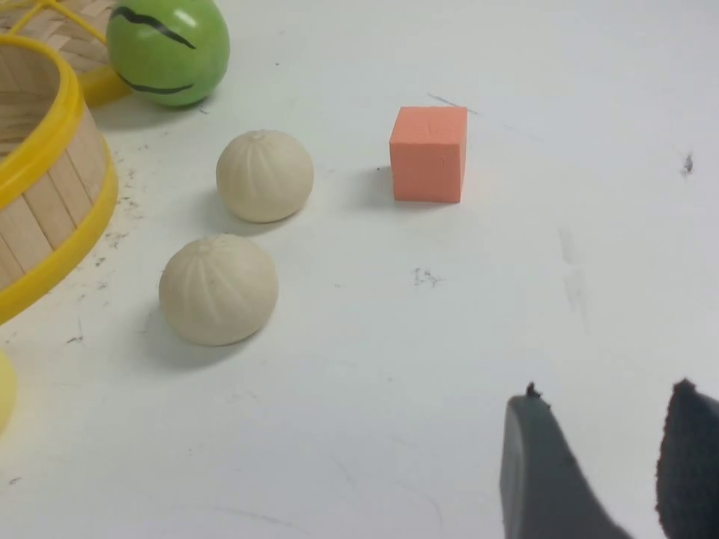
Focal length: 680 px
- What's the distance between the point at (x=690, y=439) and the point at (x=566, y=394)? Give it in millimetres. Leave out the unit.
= 164
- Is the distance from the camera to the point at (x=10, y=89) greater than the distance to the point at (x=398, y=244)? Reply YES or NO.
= YES
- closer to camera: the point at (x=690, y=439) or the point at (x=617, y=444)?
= point at (x=690, y=439)
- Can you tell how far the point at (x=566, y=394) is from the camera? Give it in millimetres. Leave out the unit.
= 257
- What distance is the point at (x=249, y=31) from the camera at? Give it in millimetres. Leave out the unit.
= 528
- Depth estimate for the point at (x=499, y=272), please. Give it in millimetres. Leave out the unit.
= 308
